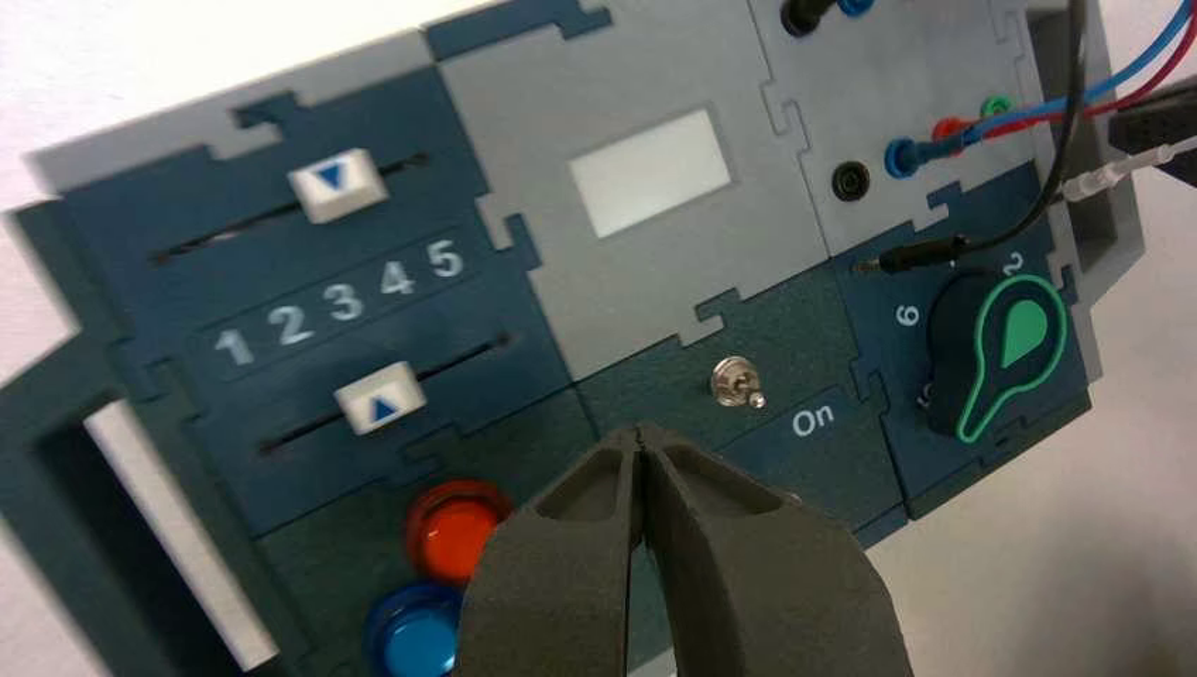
Q: How much jaw opening does the top switch require?
A: 0.7 inches.
